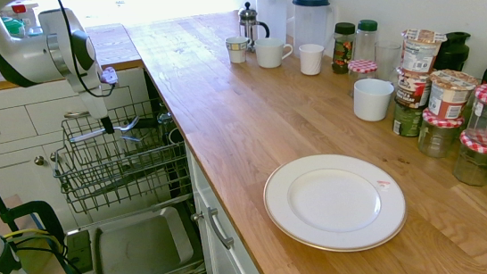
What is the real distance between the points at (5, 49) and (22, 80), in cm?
7.5
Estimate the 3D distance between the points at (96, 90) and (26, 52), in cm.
16.5
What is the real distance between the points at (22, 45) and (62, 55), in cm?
7.8
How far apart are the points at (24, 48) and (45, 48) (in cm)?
4.0
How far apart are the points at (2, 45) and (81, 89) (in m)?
0.18
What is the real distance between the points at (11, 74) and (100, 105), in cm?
18.9
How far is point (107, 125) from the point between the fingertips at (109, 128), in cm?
2.1
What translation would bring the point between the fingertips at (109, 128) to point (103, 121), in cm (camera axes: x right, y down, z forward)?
-0.1, -1.7, -3.4
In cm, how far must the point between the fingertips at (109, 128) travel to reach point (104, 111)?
14.8
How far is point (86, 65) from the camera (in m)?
0.79
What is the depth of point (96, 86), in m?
0.86
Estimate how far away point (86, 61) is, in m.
0.78
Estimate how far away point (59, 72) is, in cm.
76.1
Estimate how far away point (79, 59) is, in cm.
75.8
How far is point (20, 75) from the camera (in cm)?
73.3
